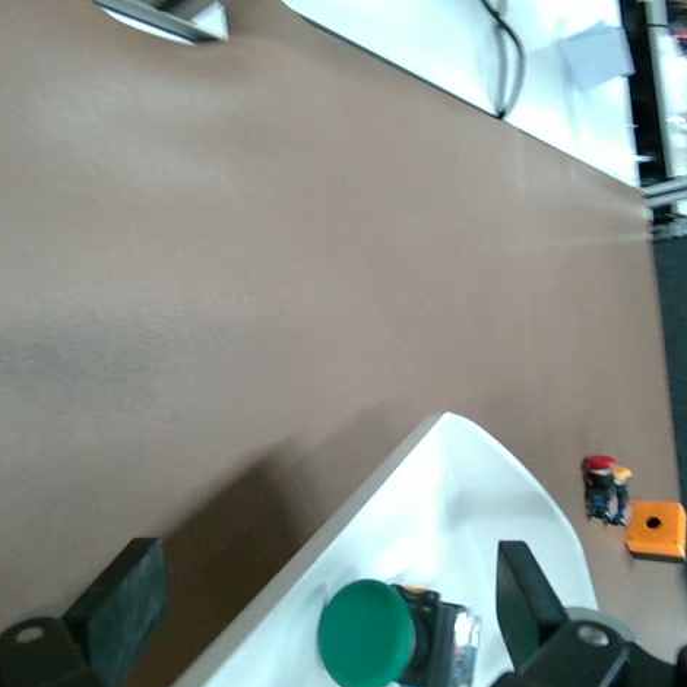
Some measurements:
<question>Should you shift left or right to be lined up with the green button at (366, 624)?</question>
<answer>Right.</answer>
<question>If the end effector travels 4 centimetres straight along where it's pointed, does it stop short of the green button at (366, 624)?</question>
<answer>Yes.</answer>
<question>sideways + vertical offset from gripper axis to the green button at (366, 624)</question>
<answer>Right by 1.0 centimetres; down by 4.6 centimetres.</answer>
